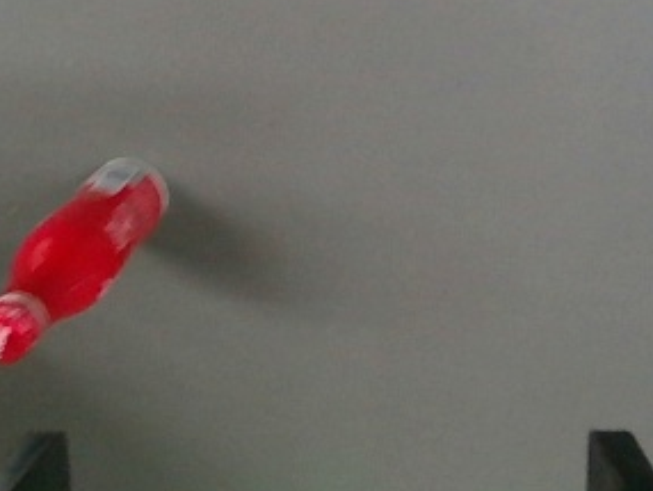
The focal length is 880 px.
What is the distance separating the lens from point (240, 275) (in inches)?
23.66

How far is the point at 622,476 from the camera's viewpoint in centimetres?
12.4

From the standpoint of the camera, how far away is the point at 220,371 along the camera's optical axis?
2.085 ft

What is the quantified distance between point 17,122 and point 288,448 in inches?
11.67

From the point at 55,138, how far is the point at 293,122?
15.5 cm

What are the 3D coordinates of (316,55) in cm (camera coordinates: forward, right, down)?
(53.1, -0.6, -11.6)

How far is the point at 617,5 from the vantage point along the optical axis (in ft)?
1.639

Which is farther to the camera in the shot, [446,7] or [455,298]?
[455,298]

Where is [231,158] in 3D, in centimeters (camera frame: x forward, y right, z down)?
(56.6, -6.0, -5.6)

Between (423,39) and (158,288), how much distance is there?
24.8 centimetres

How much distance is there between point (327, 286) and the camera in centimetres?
59.9

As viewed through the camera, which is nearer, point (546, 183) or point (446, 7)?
point (446, 7)

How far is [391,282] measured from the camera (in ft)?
1.942

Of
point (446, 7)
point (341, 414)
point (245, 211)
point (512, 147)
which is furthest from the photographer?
point (341, 414)

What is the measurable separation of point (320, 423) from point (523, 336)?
158 millimetres

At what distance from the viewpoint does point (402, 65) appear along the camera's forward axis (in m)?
0.528

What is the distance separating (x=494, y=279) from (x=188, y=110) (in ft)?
0.745

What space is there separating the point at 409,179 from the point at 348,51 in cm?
9.1

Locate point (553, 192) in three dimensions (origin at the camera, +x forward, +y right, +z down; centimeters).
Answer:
(55.4, 14.5, -3.4)

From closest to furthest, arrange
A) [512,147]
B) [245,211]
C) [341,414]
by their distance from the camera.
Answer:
[512,147] < [245,211] < [341,414]

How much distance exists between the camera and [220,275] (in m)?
0.603

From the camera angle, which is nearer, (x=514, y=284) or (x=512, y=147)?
(x=512, y=147)

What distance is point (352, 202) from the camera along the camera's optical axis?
1.871 ft
